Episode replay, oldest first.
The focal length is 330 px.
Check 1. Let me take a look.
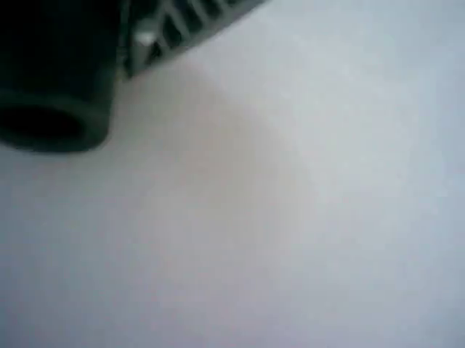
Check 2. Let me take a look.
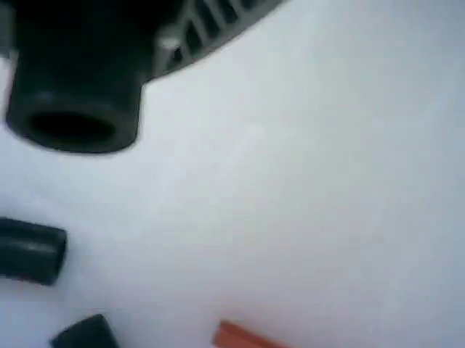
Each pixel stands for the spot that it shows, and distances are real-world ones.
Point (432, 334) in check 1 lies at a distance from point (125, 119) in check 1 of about 177 millimetres.
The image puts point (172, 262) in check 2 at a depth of 245 millimetres.
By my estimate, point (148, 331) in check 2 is 239 millimetres from the camera.
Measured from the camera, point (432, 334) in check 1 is 161 millimetres away.
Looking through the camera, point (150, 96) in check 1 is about 132 millimetres away.
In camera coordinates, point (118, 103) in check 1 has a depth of 131 millimetres.
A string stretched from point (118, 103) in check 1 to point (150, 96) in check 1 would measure 13 millimetres.
